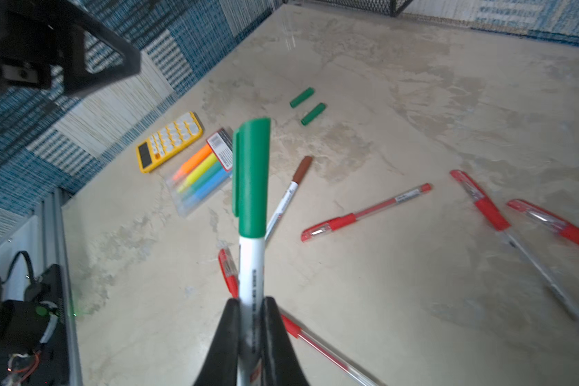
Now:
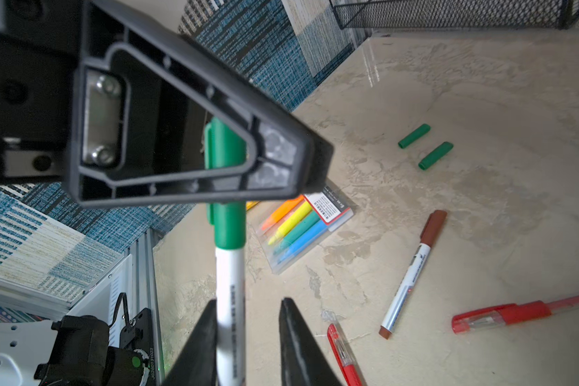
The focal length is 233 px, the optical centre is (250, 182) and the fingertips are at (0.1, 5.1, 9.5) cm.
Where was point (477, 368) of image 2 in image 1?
[311, 262]
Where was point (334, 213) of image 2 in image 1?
[233, 161]
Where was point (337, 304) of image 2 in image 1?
[229, 234]
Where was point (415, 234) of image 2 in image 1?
[290, 175]
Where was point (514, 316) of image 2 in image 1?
[336, 225]
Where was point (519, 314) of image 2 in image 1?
[339, 223]
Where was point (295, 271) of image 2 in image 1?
[200, 213]
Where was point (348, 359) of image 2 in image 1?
[231, 272]
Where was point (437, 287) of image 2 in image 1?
[298, 212]
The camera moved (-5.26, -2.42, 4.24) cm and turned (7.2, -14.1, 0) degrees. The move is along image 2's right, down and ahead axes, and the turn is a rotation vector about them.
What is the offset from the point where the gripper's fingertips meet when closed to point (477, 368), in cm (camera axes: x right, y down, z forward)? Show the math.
Match in image 1: (311, 262)
Lens distortion: small
Without the rotation = (311, 262) rotated by (-7.2, 14.1, 0) degrees = (384, 307)
Disparity in x = 384 − 477 = -93 px
Pixels from centre = 384 − 250 = 134 px
Depth = (focal length × move right − pixels from centre × move ahead) ÷ disparity = (233 × (-5.26) − 134 × 4.24) ÷ (-93) = (-1225.58 − 568.16) ÷ (-93) = -1793.74 ÷ (-93) = 19.3 cm
Right of the camera ≈ 18.9 cm
Down from the camera ≈ 14.4 cm
Offset = (right, down, depth) − fingertips = (18.9, 14.4, 19.3) − (0.1, 5.1, 9.5) = (18.8, 9.3, 9.8) cm
Would closing now pinch that exact spot? no
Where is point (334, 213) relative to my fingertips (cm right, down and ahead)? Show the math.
Match in image 1: (233, 161)
Lens distortion: small
Without the rotation = (233, 161) rotated by (-7.2, 14.1, 0) degrees = (291, 190)
Disparity in x = 291 − 334 = -43 px
Pixels from centre = 291 − 250 = 41 px
Depth = (focal length × move right − pixels from centre × move ahead) ÷ disparity = (233 × (-5.26) − 41 × 4.24) ÷ (-43) = (-1225.58 − 173.84) ÷ (-43) = -1399.42 ÷ (-43) = 32.5 cm
Right of the camera ≈ 11.7 cm
Down from the camera ≈ 4.0 cm
Offset = (right, down, depth) − fingertips = (11.7, 4.0, 32.5) − (0.1, 5.1, 9.5) = (11.6, -1.1, 23.0) cm
Would closing now pinch that exact spot? no
